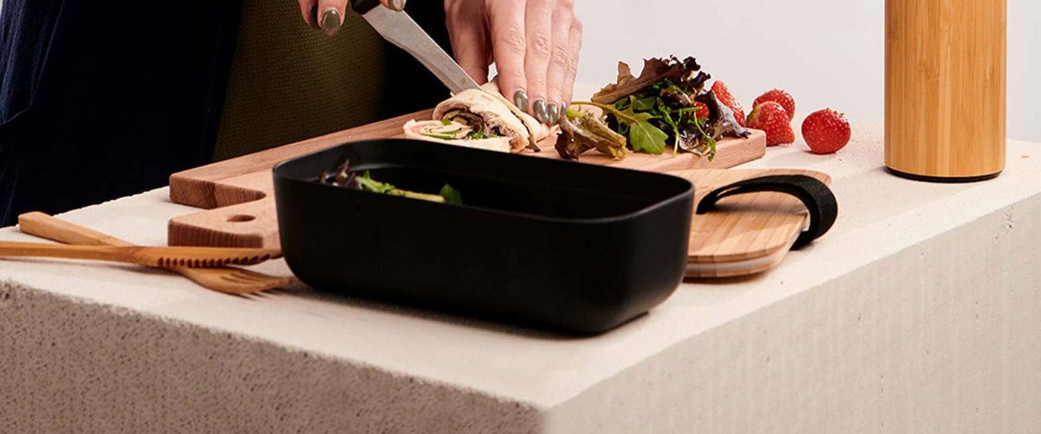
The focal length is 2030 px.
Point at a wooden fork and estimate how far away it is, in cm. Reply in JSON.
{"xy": [197, 275], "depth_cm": 94.7}
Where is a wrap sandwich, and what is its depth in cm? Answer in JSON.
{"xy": [480, 123], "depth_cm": 118.8}
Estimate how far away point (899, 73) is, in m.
1.13
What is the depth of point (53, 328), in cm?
95.6
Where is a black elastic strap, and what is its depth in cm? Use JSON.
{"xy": [792, 187], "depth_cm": 98.4}
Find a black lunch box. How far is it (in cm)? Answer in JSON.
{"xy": [489, 236], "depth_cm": 85.1}
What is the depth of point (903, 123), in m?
1.14
